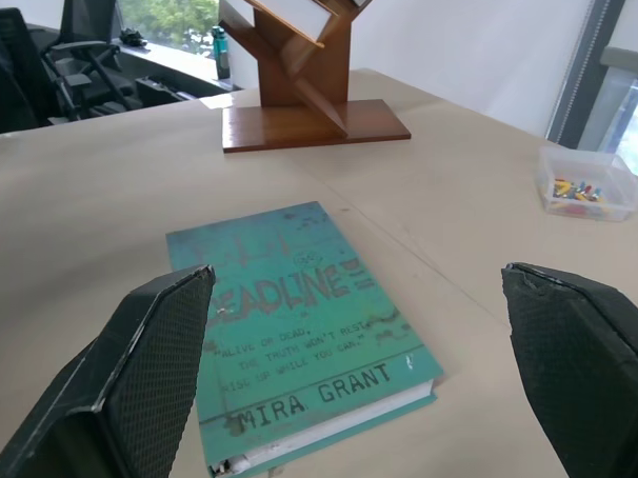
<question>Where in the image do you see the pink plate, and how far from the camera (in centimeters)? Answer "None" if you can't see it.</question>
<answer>None</answer>
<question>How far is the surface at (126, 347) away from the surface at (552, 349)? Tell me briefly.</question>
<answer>Estimated: 7.6 cm.</answer>
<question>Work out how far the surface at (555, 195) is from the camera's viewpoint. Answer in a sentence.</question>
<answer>Its depth is about 51.4 cm.</answer>
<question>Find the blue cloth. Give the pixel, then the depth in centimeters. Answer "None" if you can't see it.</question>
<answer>None</answer>
